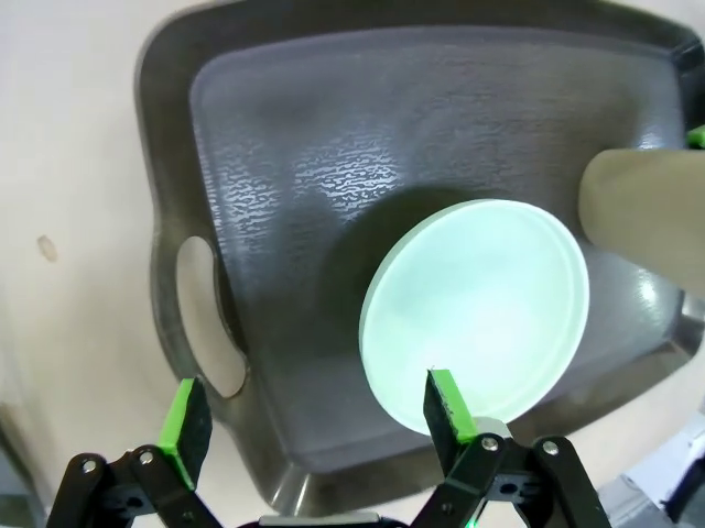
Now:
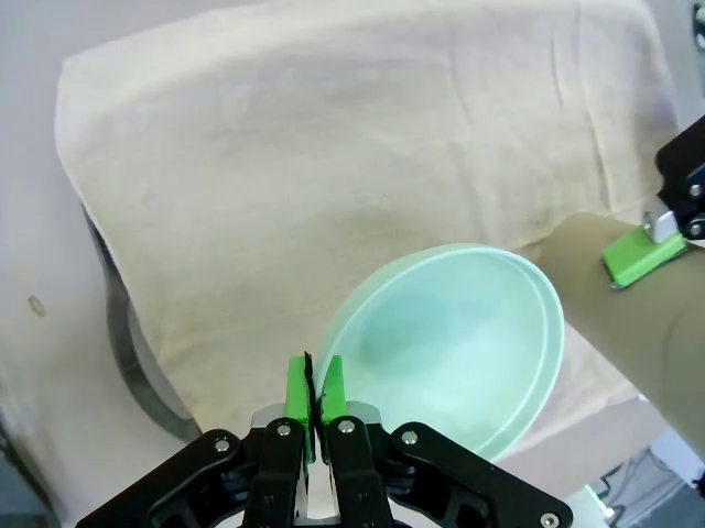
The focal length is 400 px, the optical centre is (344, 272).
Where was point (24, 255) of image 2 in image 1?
[42, 184]
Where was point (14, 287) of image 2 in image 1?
[23, 223]
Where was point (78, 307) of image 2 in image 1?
[103, 253]
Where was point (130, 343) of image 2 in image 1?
[174, 299]
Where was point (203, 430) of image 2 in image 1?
hidden
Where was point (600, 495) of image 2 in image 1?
hidden
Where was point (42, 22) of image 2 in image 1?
out of view
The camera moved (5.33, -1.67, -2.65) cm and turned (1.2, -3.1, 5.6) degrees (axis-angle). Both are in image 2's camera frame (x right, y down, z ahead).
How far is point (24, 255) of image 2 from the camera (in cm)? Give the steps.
Match in image 1: (42, 184)
Lens distortion: too large to triangulate
Estimated depth ≈ 20.2 cm
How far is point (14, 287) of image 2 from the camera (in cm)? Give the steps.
Match in image 1: (23, 223)
Lens distortion: too large to triangulate
Estimated depth ≈ 20.5 cm
